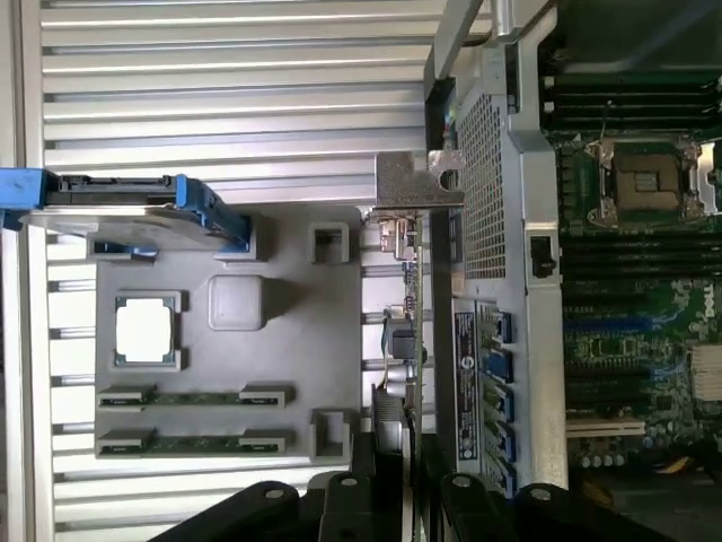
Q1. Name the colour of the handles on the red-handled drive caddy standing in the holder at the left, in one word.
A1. Blue, not red.

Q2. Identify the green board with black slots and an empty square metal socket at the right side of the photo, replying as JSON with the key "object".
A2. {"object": "computer motherboard"}

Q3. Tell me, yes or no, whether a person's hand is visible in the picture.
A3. No, there is no hand in view.

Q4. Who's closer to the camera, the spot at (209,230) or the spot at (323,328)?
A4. The spot at (209,230) is nearer.

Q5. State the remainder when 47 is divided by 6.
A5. The remainder is 5.

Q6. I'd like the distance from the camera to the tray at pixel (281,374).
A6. Roughly 36.8 cm.

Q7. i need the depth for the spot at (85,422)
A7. Around 36.9 cm.

